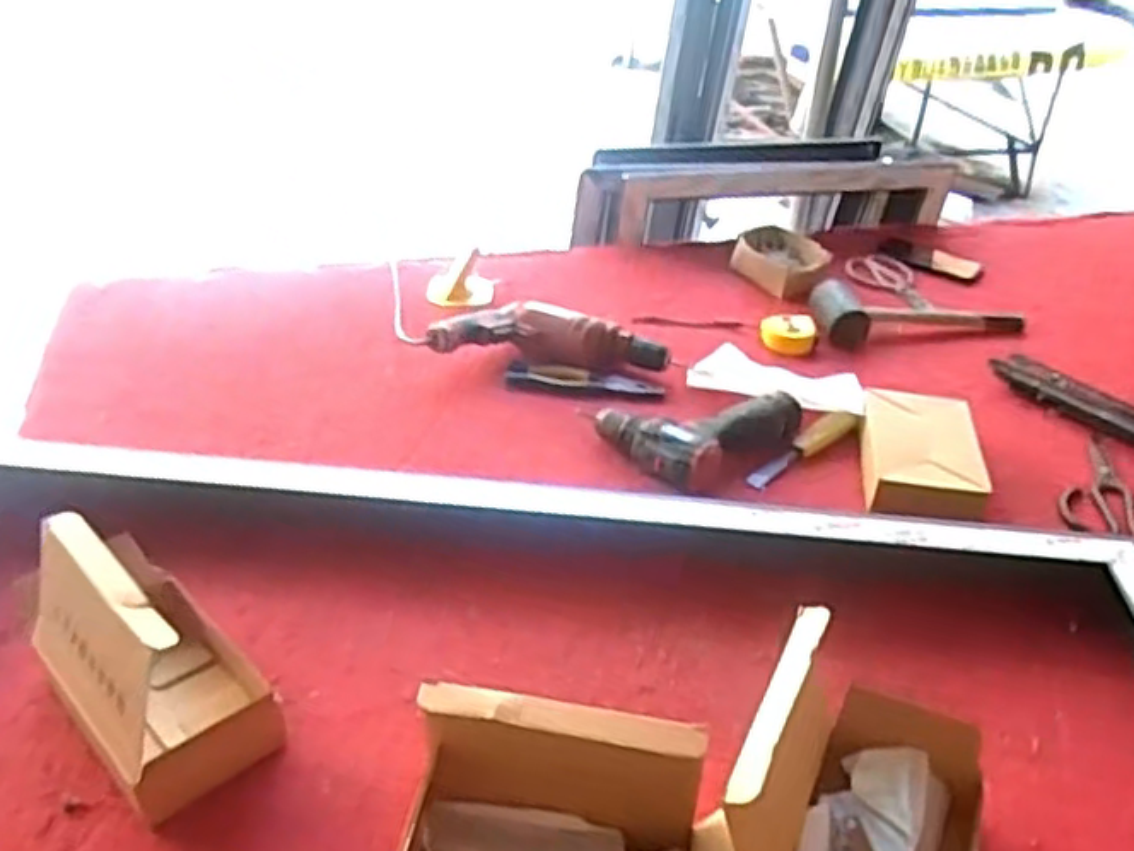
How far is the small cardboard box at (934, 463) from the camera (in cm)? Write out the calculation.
Opposite edges: (861, 480), (992, 480)
True span ≈ 14.2 cm
Apparent span = 992 - 861 = 131 px
Focal length ≈ 1010 px
Depth = focal length · true span / apparent span = 1010 · 14.2 / 131 = 109.5 cm
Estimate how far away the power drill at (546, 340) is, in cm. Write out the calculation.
Opposite edges: (429, 325), (669, 355)
True span ≈ 30.1 cm
Apparent span = √((669 - 429)² + (355 - 325)²) = 242 px
Depth = focal length · true span / apparent span = 1010 · 30.1 / 242 = 125.6 cm
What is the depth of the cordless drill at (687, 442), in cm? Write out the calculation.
Opposite edges: (598, 435), (802, 415)
True span ≈ 23.1 cm
Apparent span = √((802 - 598)² + (435 - 415)²) = 205 px
Depth = focal length · true span / apparent span = 1010 · 23.1 / 205 = 113.8 cm
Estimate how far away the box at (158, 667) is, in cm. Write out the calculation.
Opposite edges: (44, 518), (225, 782)
True span ≈ 23.7 cm
Apparent span = √((225 - 44)² + (782 - 518)²) = 320 px
Depth = focal length · true span / apparent span = 1010 · 23.7 / 320 = 74.8 cm
